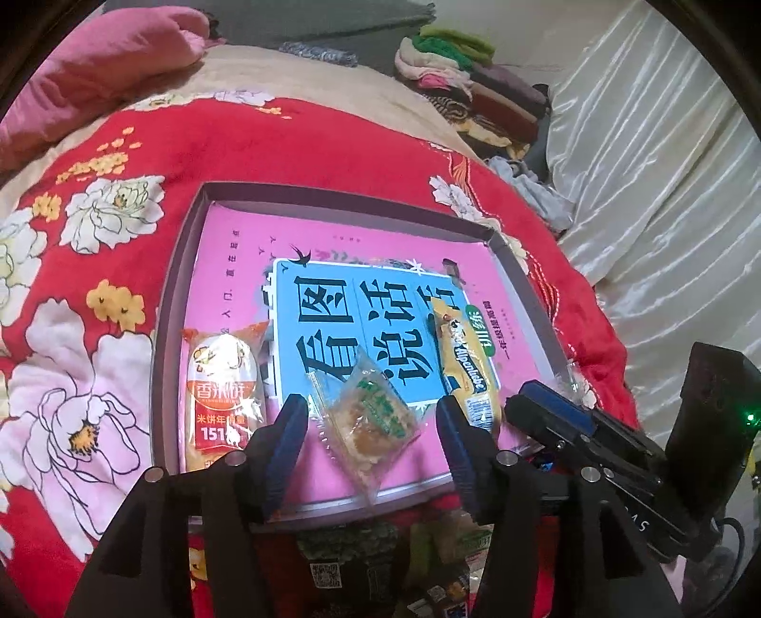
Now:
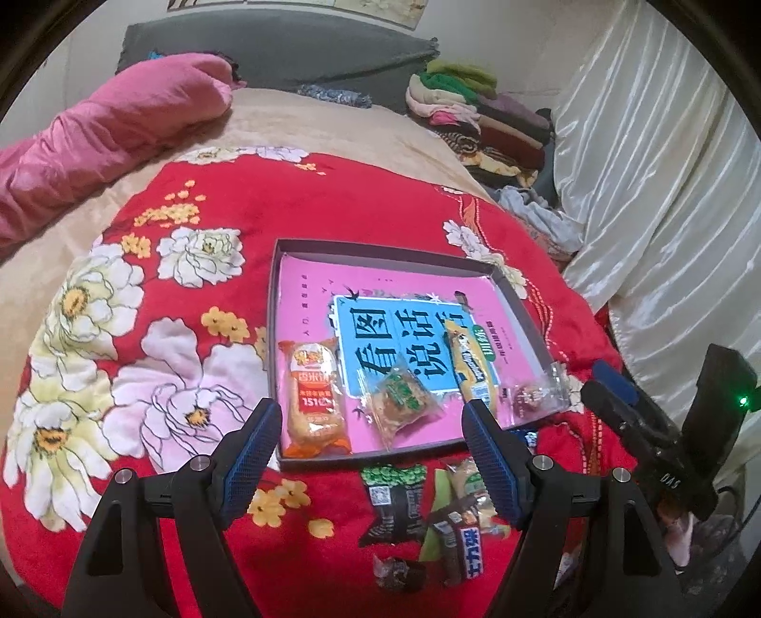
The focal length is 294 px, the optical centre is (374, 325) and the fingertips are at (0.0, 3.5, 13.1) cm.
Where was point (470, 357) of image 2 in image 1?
[466, 355]
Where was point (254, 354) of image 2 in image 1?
[148, 348]
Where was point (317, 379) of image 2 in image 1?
[224, 396]
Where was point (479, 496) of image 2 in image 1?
[471, 558]
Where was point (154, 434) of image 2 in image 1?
[35, 464]
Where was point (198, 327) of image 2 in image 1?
[84, 310]
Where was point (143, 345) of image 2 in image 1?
[27, 338]
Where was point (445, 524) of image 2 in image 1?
[423, 603]
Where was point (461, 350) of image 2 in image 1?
[454, 343]
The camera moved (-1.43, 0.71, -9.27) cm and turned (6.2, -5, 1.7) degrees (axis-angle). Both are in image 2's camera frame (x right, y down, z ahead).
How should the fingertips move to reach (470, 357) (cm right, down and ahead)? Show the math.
In image 1: (466, 355)
Lens distortion: small
Without the rotation = (466, 355) rotated by (-6.2, 5, -1.7) degrees = (498, 386)
Disparity in y = 386 - 357 = 29 px
Pixels from centre = 386 - 325 = 61 px
Depth = (focal length · move down - pixels from centre · move ahead) / disparity = (294 · 0.71 - 61 · (-9.27)) / 29 = (208.74 - (-565.47)) / 29 = 774.21 / 29 = 26.7 cm
Right of the camera ≈ 9.1 cm
Down from the camera ≈ 3.0 cm
From the fingertips = (right, down, depth) - fingertips = (9.1, 3.0, 26.7) - (0.0, 3.5, 13.1) = (9.1, -0.5, 13.6) cm
Between the fingers? no
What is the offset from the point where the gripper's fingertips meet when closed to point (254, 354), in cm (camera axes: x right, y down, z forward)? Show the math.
In image 1: (148, 348)
Lens distortion: too large to triangulate
Estimated depth ≈ 22.8 cm
Right of the camera ≈ -10.0 cm
Down from the camera ≈ 2.4 cm
From the fingertips = (right, down, depth) - fingertips = (-10.0, 2.4, 22.8) - (0.0, 3.5, 13.1) = (-10.0, -1.1, 9.7) cm
Between the fingers? no
